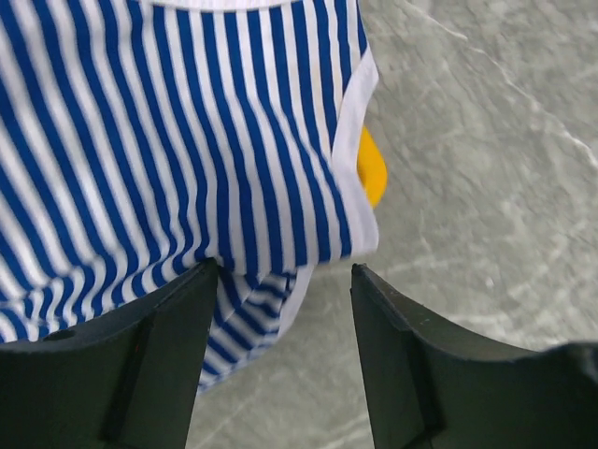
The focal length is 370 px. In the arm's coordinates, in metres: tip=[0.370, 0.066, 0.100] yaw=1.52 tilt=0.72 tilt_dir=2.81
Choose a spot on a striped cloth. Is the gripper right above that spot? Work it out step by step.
Striped cloth: pixel (179, 133)
Spot straight below the gripper: (281, 268)
Error right in the image ≈ -0.040 m
Error up in the image ≈ 0.054 m
Image right, in the arm's axes = (cos(yaw), sin(yaw)) = (cos(1.52), sin(1.52)) = (0.051, 0.999)
Image up, in the arm's axes = (-sin(yaw), cos(yaw)) = (-0.999, 0.051)
Move = error right · image right + error up · image up = -0.040 · (0.051, 0.999) + 0.054 · (-0.999, 0.051) = (-0.056, -0.037) m
Goal = tip + move = (0.370, 0.066) + (-0.056, -0.037) = (0.314, 0.029) m
Distance to move = √((-0.056)² + (-0.037)²) = 0.067 m
Lined up (within 0.02 m)? 0.067 ≥ 0.02, so no
